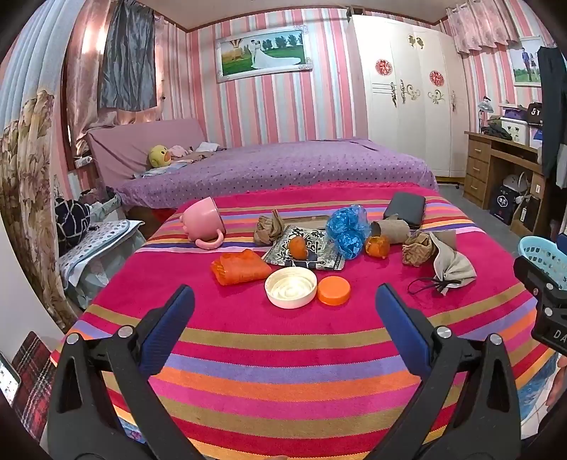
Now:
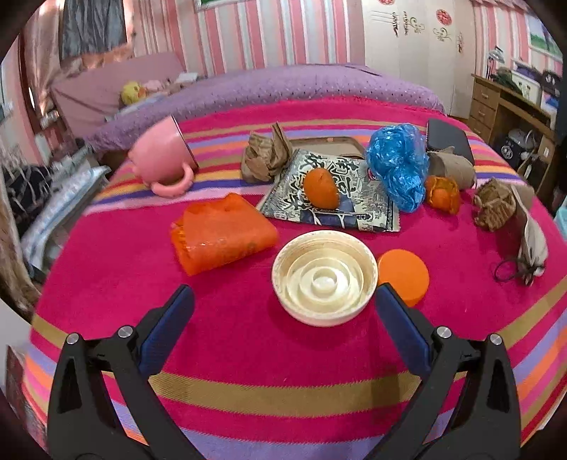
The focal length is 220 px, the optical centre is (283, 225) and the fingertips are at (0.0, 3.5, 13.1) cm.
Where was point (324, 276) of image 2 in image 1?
[291, 289]
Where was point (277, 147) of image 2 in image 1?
[275, 224]
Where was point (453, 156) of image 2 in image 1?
[392, 221]
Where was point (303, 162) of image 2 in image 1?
[291, 233]
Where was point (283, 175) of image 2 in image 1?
[278, 241]
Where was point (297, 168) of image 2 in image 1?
[287, 237]
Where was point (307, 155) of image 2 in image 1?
[294, 228]
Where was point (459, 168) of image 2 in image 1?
[394, 229]
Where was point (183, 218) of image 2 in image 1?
[219, 259]
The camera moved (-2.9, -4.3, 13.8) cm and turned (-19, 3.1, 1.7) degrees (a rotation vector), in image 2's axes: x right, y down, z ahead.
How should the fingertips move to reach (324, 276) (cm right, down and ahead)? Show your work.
Match in image 1: (291, 289)
Lens distortion: small
Without the rotation = (291, 289) rotated by (19, -3.1, -1.7) degrees = (280, 214)
Shift in y = 214 - 276 = -62 px
Pixels from centre = 214 - 225 = -11 px
Depth = (focal length * move down - pixels from centre * move ahead) / shift = (220 * (-4.3) - (-11) * 13.8) / (-62) = (-946 - (-151.8)) / (-62) = -794.2 / (-62) = 12.8 cm
Right of the camera ~ 2.5 cm
Down from the camera ~ 3.1 cm
Offset = (right, down, depth) - fingertips = (2.5, 3.1, 12.8) - (0.0, 3.5, 13.1) = (2.5, -0.4, -0.3) cm
Is that point where the fingertips would close? maybe
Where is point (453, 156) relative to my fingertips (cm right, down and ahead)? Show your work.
Match in image 1: (392, 221)
Lens distortion: too large to triangulate
Depth by eye ~ 17.7 cm
Right of the camera ~ 18.6 cm
Down from the camera ~ -7.6 cm
Offset = (right, down, depth) - fingertips = (18.6, -7.6, 17.7) - (0.0, 3.5, 13.1) = (18.6, -11.1, 4.6) cm
Is that point where the fingertips would close? no
